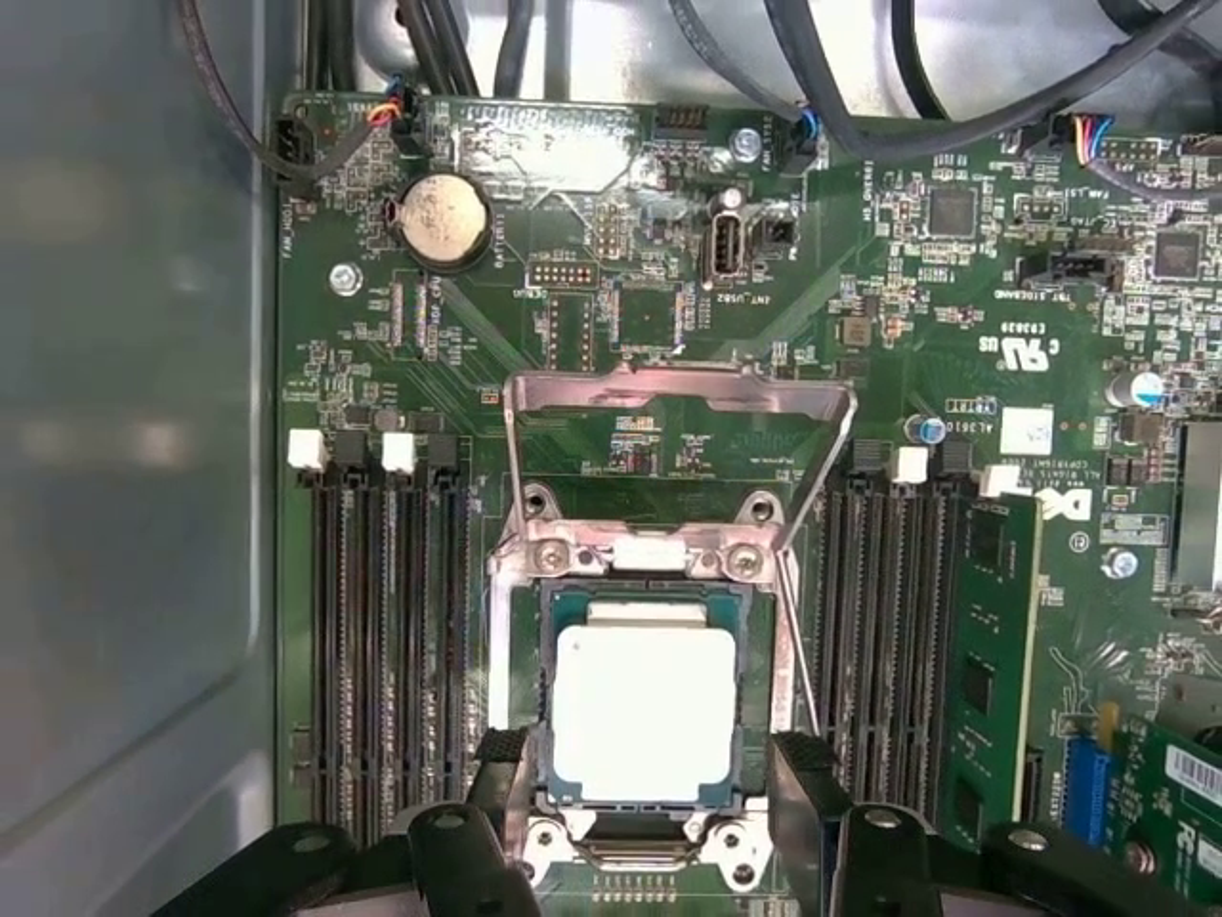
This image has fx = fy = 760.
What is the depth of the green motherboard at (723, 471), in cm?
19.3
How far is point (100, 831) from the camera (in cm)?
12.5
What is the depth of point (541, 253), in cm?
18.4
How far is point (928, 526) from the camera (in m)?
0.19
